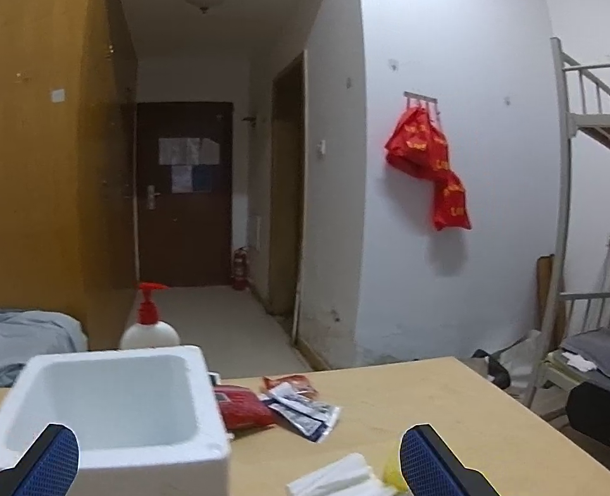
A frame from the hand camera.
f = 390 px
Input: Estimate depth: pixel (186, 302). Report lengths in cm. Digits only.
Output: 354.4
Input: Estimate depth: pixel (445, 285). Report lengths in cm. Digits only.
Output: 198.0
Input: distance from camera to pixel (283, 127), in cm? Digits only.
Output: 305.1
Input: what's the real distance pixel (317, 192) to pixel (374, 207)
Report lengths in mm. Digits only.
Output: 599
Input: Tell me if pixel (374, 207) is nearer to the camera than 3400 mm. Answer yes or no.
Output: Yes
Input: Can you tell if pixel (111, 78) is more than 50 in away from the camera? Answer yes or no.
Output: Yes
